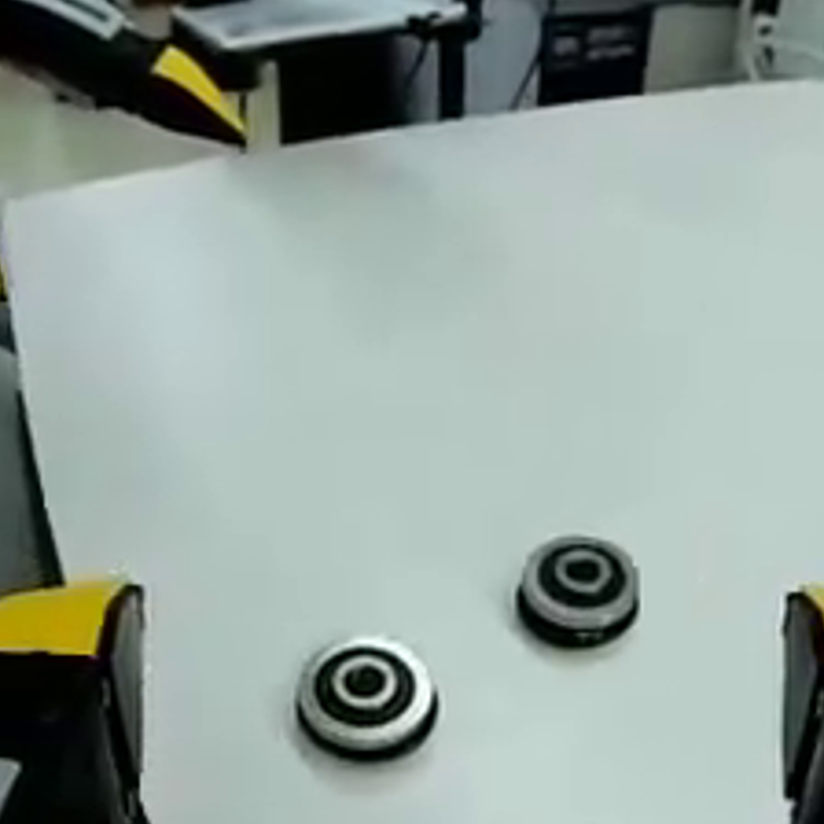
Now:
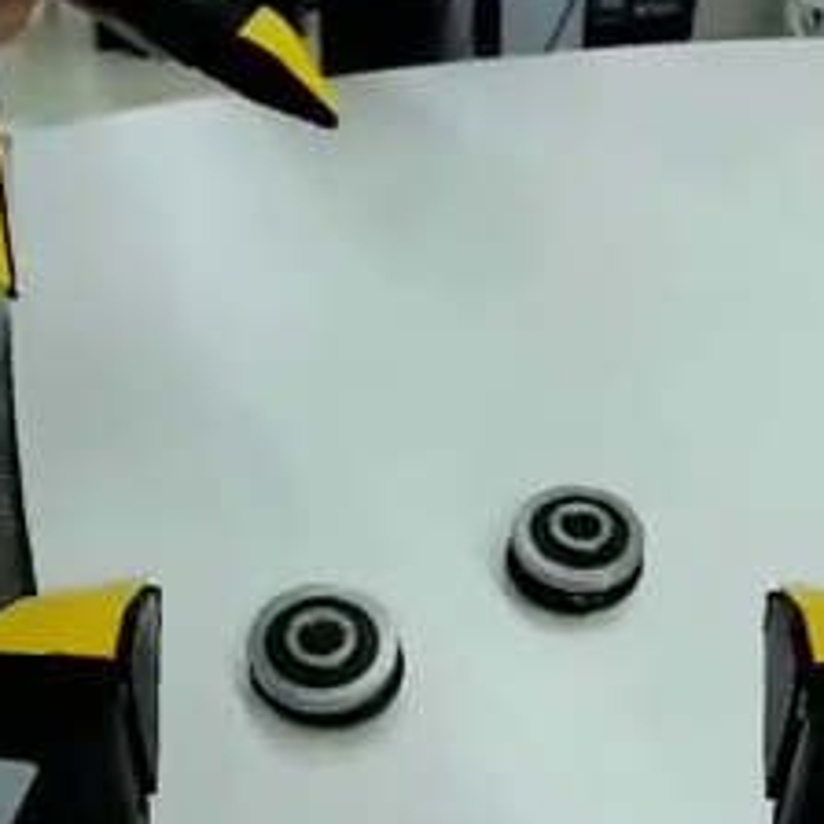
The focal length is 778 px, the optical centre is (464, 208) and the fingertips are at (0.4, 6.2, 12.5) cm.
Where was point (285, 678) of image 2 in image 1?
[332, 719]
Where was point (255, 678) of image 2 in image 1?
[304, 719]
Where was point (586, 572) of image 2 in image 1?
[589, 611]
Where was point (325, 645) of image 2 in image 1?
[368, 689]
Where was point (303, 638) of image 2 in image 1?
[348, 683]
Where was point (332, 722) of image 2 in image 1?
[375, 757]
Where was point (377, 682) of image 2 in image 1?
[415, 720]
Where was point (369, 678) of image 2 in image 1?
[408, 717]
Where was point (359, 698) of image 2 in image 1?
[399, 735]
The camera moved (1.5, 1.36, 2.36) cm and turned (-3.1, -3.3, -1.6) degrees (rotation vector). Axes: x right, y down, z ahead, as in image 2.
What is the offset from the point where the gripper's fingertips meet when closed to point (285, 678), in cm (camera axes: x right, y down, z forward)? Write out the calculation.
Same point in image 1: (332, 719)
Lens distortion: noticeable, but triangulation still works here
Corrected for the turn = (332, 719) rotated by (3.1, 3.3, 1.6) degrees = (368, 654)
Parallax in x = 368 - 285 = 83 px
Pixels from centre = 368 - 464 = -96 px
Depth = (focal length * move right - pixels from centre * move ahead) / parallax = (778 * 1.5 - (-96) * 2.36) / 83 = (1167 - (-226.56)) / 83 = 1393.56 / 83 = 16.8 cm
Right of the camera: about -4.6 cm
Down from the camera: about 11.9 cm
Offset = (right, down, depth) - fingertips = (-4.6, 11.9, 16.8) - (0.4, 6.2, 12.5) = (-5.0, 5.7, 4.3) cm
Would the fingertips close on that exact spot? no
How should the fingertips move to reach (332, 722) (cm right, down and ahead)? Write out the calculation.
Same point in image 1: (375, 757)
Lens distortion: noticeable, but triangulation still works here
Corrected for the turn = (375, 757) rotated by (3.1, 3.3, 1.6) degrees = (408, 692)
Parallax in x = 408 - 332 = 76 px
Pixels from centre = 408 - 464 = -56 px
Depth = (focal length * move right - pixels from centre * move ahead) / parallax = (778 * 1.5 - (-56) * 2.36) / 76 = (1167 - (-132.16)) / 76 = 1299.16 / 76 = 17.1 cm
Right of the camera: about -3.5 cm
Down from the camera: about 13.6 cm
Offset = (right, down, depth) - fingertips = (-3.5, 13.6, 17.1) - (0.4, 6.2, 12.5) = (-3.9, 7.4, 4.6) cm
Would the fingertips close on that exact spot? no
